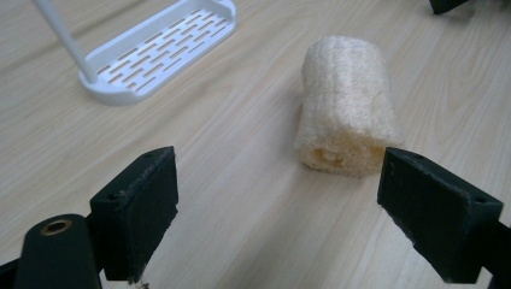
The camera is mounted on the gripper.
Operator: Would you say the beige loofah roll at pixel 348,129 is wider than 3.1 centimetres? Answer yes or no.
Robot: yes
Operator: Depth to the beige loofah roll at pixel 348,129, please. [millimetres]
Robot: 137 millimetres
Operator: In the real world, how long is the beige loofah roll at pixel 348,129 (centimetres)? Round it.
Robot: 9 centimetres
